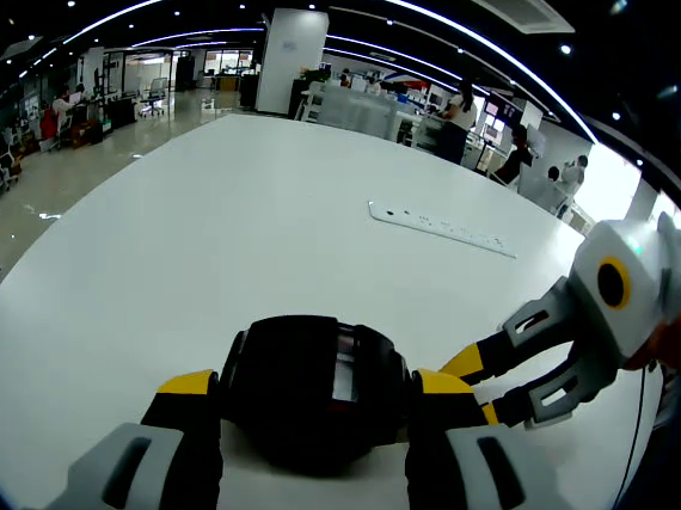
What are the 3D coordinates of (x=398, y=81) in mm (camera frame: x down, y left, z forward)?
(-4336, -1519, 5118)

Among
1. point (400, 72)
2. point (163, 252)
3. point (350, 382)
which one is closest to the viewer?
point (350, 382)

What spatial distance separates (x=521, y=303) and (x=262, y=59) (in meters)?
5.79

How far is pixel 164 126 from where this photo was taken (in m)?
2.95

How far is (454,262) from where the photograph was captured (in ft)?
1.03

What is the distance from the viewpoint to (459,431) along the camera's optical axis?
6.1cm

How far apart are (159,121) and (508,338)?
509.9 cm

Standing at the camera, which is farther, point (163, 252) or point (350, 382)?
point (163, 252)

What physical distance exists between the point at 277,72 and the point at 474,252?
5.46m

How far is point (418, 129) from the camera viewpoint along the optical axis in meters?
2.83

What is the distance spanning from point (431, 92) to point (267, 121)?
20.555 ft

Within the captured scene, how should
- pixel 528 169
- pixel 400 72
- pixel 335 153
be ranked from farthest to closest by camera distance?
pixel 400 72 → pixel 528 169 → pixel 335 153

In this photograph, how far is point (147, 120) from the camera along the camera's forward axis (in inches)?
126.46

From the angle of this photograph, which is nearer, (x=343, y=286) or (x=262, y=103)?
(x=343, y=286)

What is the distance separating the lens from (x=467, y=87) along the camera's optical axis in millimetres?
2257

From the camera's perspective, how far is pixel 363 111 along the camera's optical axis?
1.32m

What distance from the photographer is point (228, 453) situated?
0.329 feet

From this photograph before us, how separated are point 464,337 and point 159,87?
6227 millimetres

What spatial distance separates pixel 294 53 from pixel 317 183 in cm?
534.2

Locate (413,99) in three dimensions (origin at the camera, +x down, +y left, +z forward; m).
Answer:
(-3.601, -1.757, 4.881)

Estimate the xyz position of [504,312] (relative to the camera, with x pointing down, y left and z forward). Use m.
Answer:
(0.070, -0.207, 0.261)

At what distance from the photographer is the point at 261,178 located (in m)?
0.36

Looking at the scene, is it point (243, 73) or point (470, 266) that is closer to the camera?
point (470, 266)
